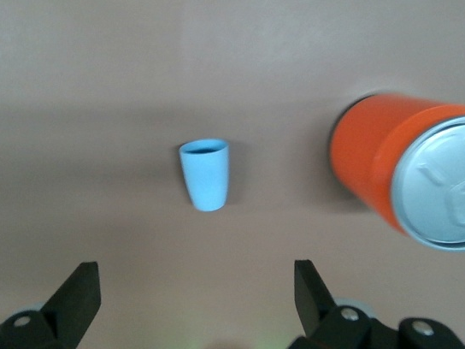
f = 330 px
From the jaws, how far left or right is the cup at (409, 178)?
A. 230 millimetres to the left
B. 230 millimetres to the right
B
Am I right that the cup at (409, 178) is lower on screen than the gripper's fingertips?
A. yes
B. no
B
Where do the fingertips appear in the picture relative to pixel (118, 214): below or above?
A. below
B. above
A
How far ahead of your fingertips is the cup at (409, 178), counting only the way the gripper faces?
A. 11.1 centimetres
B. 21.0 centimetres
B
